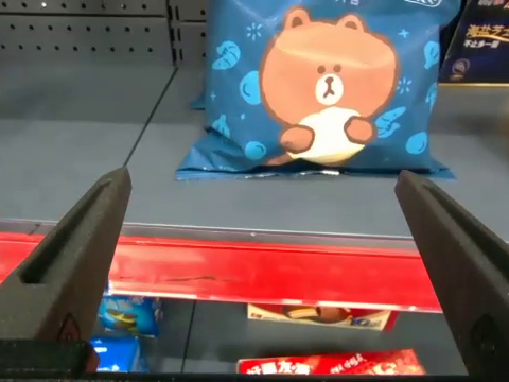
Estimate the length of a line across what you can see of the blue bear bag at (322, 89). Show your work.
Physical size ≈ 16.6 cm
Edges: (205, 89), (437, 89)
Apparent size = 437 - 205 = 232 px
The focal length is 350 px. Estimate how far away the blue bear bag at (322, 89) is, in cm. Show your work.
Distance = focal length · physical size / apparent size = 350 · 16.6 / 232 = 25.0 cm
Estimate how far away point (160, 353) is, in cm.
59.1
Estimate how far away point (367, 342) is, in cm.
61.0
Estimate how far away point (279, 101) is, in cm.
24.4
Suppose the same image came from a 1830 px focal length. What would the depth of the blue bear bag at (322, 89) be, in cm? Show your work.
Distance = focal length · physical size / apparent size = 1830 · 16.6 / 232 = 130.9 cm
